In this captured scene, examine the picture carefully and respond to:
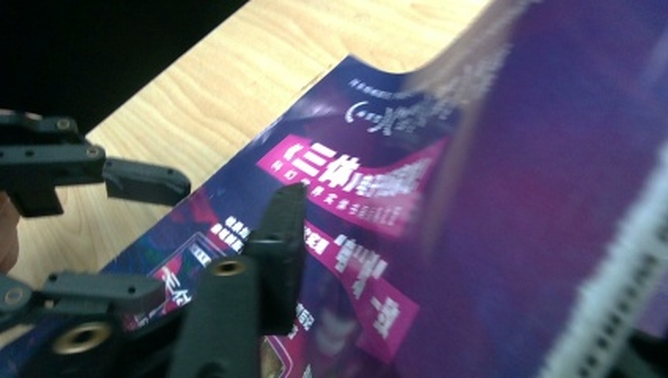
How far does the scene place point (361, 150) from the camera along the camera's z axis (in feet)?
0.58

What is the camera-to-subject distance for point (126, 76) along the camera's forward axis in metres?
1.06

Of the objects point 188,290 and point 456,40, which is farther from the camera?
point 456,40

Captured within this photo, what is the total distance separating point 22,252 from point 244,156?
0.20m

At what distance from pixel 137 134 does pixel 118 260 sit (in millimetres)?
140

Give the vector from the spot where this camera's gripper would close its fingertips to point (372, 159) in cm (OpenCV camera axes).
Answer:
(1.1, -2.1, 5.9)

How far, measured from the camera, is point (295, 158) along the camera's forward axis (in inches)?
7.18

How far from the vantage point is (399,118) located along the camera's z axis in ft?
0.59

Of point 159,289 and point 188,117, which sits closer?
point 159,289

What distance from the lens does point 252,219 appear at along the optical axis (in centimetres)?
16.8

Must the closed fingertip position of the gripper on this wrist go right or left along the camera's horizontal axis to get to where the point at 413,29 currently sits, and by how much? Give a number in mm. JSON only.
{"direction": "right", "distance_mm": 49}

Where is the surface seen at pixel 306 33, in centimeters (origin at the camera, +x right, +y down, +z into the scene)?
(-2.2, -12.8, 28.0)

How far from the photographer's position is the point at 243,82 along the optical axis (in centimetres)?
27.2

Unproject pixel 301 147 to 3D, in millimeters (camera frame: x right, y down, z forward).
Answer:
(-17, -23, 185)

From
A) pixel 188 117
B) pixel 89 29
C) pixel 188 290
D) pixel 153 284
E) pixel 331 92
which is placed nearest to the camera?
pixel 153 284

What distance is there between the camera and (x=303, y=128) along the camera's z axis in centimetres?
19.2

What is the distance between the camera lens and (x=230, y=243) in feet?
0.54

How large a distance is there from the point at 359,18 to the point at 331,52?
1.64 inches

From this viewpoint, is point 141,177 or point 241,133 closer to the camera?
point 141,177

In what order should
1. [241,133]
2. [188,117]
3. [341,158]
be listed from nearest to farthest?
1. [341,158]
2. [241,133]
3. [188,117]

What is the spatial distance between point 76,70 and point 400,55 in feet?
3.55

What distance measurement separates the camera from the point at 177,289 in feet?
0.52

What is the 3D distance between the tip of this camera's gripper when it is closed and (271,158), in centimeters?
8.7

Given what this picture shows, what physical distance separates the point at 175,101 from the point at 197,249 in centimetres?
17.1

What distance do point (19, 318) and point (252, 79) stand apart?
0.675 ft

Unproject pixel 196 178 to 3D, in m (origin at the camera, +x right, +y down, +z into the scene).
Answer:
(-0.093, -0.007, 0.233)

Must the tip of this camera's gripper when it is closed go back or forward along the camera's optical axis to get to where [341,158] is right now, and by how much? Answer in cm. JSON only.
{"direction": "forward", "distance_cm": 6.5}
